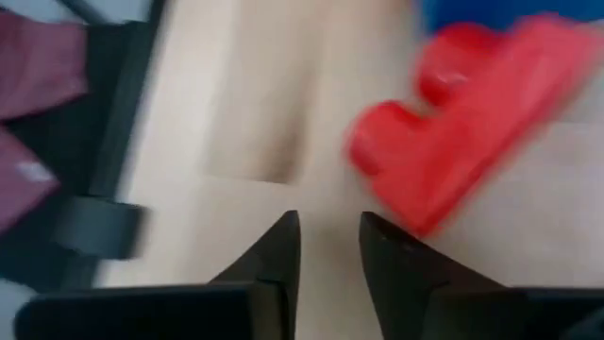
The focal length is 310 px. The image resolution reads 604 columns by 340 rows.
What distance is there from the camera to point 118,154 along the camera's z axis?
0.506ft

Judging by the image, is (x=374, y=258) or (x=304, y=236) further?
(x=304, y=236)

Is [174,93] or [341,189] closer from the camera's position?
[341,189]

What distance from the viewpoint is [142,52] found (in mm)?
163

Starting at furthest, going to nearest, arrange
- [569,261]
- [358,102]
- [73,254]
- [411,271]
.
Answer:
[73,254] > [358,102] > [569,261] > [411,271]

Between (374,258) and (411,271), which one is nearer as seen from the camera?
(411,271)

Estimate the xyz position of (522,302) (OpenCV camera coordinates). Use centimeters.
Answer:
(2.7, 1.6, 3.8)

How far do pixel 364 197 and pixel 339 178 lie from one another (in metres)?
0.012

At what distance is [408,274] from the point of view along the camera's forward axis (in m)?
0.068

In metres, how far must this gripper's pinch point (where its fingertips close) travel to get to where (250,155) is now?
0.047

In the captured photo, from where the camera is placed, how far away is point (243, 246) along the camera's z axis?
12.3cm

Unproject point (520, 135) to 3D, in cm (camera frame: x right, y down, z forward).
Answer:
(5.1, -0.9, 7.2)

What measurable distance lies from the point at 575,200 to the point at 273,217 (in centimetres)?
9.8

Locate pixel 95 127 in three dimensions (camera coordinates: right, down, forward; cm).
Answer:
(-11.3, -2.5, 16.4)

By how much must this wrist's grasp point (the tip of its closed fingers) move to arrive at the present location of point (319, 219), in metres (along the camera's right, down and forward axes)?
(-0.005, -0.001, 0.005)

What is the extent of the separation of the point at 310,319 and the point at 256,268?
0.056 metres

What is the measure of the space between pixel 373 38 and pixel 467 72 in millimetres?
50

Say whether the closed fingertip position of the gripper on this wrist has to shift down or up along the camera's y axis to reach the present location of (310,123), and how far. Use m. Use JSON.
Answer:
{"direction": "up", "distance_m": 0.038}

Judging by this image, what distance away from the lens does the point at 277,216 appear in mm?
120

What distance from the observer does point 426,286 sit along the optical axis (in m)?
0.061

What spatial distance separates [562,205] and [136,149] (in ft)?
0.569

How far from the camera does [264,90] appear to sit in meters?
0.133

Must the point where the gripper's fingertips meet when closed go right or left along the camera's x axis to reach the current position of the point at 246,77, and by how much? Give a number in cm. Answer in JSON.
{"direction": "left", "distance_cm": 3.7}

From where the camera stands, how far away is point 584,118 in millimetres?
93

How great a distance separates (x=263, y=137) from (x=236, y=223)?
37mm

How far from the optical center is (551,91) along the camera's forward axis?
6.9 centimetres

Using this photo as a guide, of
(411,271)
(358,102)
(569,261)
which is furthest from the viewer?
(358,102)
